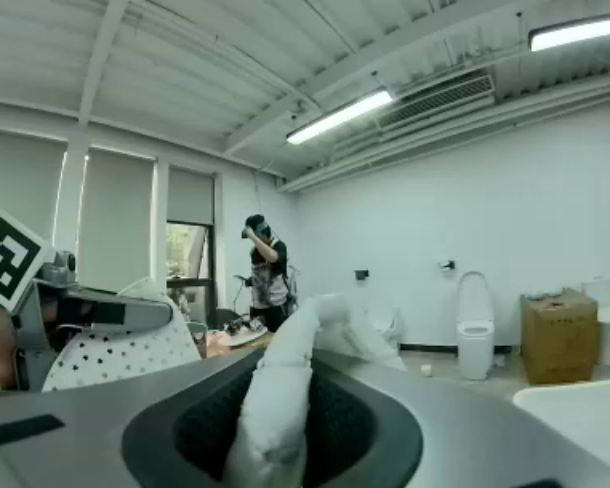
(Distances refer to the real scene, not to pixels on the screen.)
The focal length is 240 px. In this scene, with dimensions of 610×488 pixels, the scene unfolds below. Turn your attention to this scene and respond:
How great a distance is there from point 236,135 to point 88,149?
175.7 cm

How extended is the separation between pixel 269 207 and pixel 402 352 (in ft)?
9.365

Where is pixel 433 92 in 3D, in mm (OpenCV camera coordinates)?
(1358, -1526, 2114)

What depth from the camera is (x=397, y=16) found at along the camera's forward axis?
1400 mm

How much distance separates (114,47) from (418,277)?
13.156 feet

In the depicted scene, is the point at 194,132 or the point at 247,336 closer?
the point at 247,336

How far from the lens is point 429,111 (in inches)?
89.88

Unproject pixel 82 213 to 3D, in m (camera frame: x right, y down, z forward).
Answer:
(-2.240, -0.276, 1.858)

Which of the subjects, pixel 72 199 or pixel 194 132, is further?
pixel 194 132

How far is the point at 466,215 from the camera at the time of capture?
2.694 metres

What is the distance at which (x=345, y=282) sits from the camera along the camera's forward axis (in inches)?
145.33

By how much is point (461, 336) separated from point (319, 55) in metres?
2.887

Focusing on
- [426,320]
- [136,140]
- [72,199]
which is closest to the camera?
[72,199]

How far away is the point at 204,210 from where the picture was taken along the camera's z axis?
3.069 meters

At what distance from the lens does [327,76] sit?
1.939m

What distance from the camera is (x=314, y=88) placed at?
79.97 inches

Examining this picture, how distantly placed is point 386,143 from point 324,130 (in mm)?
921

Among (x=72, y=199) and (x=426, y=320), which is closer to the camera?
(x=72, y=199)

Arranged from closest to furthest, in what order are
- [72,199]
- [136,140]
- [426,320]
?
[72,199], [136,140], [426,320]

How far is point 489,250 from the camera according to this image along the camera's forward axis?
8.294 feet

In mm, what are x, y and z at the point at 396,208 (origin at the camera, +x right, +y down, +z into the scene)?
(1257, -469, 3249)

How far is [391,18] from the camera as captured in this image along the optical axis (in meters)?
1.423

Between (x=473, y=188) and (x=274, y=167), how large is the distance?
9.162 feet
